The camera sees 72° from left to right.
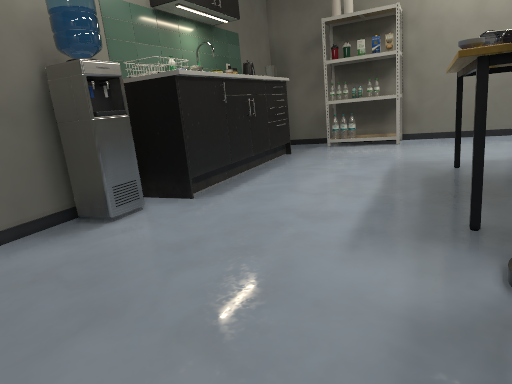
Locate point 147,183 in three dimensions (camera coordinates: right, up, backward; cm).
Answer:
(-85.2, 6.7, -278.2)

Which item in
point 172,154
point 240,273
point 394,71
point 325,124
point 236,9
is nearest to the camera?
point 240,273

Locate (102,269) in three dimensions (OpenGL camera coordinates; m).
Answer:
(-0.662, -0.334, -1.528)

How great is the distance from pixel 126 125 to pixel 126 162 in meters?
0.243

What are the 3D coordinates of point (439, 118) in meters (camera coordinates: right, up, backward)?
(2.313, 0.926, -4.467)

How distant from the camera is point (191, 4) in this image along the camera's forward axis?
3045 millimetres

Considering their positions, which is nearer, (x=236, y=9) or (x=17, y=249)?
(x=17, y=249)

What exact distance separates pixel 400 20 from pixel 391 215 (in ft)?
11.623

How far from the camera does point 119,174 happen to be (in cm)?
228.8

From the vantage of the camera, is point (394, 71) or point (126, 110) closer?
point (126, 110)

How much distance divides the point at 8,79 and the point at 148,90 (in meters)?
0.834

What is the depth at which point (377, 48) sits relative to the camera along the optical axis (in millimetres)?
4228

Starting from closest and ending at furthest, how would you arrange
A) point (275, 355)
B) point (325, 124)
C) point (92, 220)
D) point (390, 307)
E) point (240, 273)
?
1. point (275, 355)
2. point (390, 307)
3. point (240, 273)
4. point (92, 220)
5. point (325, 124)

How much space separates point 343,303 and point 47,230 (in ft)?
6.254

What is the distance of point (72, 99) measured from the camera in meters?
2.124

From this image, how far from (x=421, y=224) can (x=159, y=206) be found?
168.1 cm

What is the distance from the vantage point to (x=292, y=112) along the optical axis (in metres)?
5.283

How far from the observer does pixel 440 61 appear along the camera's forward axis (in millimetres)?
4311

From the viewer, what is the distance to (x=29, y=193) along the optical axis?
2.133 meters

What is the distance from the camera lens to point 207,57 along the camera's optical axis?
12.354 feet

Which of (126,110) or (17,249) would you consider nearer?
(17,249)

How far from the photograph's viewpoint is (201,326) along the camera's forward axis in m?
1.051

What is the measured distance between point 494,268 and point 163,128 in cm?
214.5
